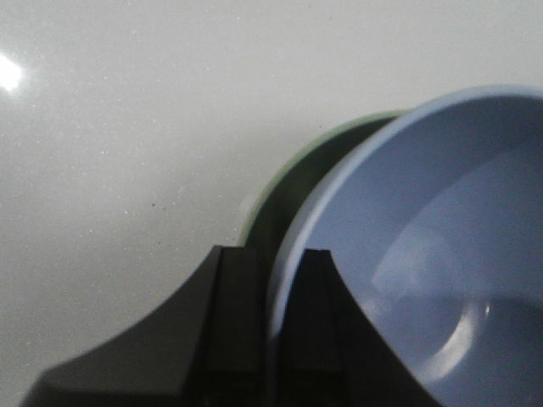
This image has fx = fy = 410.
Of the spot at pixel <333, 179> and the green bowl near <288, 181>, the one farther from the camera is the green bowl near <288, 181>.
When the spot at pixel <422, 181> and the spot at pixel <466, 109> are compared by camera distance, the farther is the spot at pixel <422, 181>.
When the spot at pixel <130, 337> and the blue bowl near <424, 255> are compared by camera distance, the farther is the blue bowl near <424, 255>.
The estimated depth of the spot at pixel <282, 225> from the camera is 6.0 in.
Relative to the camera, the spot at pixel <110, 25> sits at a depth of 7.7 in.
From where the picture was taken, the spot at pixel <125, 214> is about 7.6 in away.
